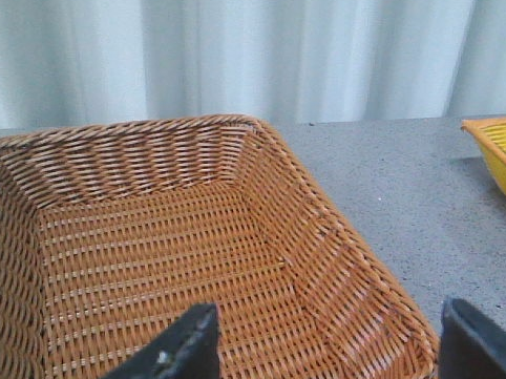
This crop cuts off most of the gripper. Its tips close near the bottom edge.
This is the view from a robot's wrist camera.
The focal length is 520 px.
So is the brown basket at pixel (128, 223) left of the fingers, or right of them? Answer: left
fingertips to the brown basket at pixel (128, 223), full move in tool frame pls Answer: left 15.8 cm / down 8.2 cm / forward 29.8 cm
